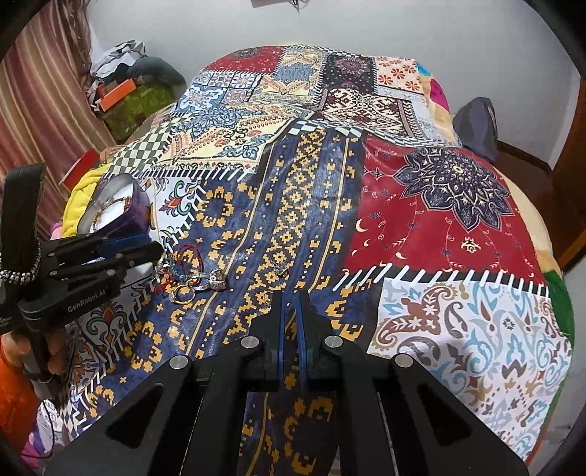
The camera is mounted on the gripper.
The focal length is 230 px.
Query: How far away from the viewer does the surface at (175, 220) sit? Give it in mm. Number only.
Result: 209
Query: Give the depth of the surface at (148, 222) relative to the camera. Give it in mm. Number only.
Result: 211
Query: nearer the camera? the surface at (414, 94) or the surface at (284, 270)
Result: surface at (284, 270)
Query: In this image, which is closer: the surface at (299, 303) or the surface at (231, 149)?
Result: surface at (299, 303)
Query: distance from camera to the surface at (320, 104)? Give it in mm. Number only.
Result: 434
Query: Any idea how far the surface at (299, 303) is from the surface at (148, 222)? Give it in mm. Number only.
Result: 193
